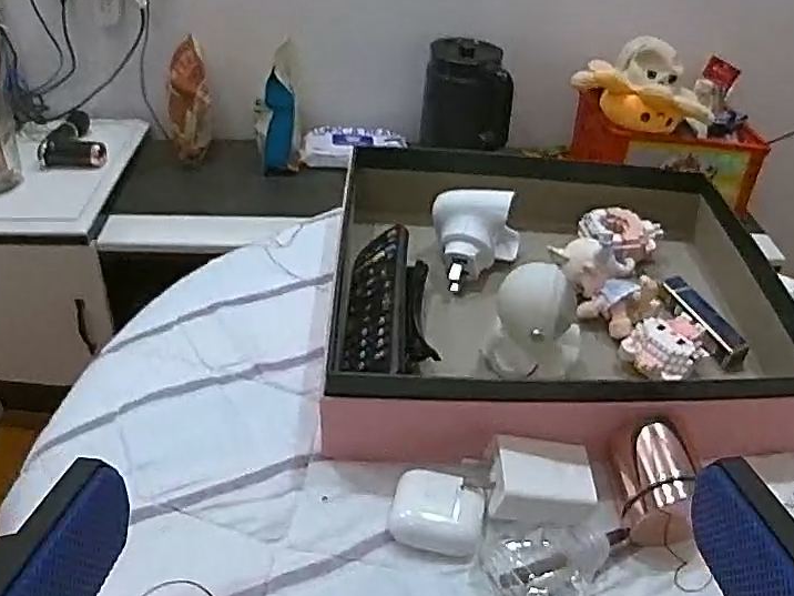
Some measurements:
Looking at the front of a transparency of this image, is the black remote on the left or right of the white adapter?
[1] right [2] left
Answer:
[2] left
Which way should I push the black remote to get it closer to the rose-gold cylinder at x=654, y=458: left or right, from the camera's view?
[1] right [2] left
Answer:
[1] right
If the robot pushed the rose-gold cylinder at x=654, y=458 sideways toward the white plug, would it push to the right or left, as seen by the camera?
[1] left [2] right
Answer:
[1] left
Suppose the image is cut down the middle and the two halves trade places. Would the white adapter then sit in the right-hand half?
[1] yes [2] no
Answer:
[2] no
